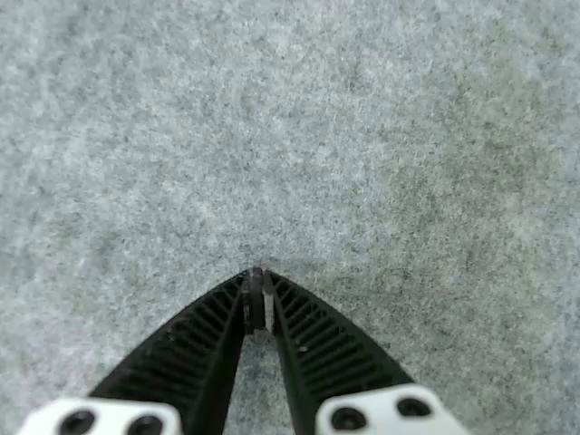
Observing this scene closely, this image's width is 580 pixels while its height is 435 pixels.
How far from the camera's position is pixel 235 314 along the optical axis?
105mm

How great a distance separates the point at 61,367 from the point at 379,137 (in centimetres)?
11.8

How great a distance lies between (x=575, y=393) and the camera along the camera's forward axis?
127 millimetres

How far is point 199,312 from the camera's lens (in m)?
0.10

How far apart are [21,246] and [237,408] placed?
8.0cm

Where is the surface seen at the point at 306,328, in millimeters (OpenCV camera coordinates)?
(7, 28, 99)

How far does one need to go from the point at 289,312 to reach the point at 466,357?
6.1 centimetres

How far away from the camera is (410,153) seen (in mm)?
129

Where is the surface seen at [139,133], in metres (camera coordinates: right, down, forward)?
(-0.043, -0.024, 0.126)

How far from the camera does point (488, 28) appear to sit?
13.5 cm

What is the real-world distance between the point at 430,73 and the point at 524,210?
5.2 cm

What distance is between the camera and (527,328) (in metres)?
0.13

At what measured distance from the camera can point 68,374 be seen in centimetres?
12.1

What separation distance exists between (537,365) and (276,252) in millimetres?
87

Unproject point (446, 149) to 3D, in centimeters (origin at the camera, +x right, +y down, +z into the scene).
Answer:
(5.3, -2.0, 13.0)

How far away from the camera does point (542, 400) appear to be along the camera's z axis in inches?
4.98

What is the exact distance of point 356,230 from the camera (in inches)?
4.99

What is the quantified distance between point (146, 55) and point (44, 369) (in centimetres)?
9.9
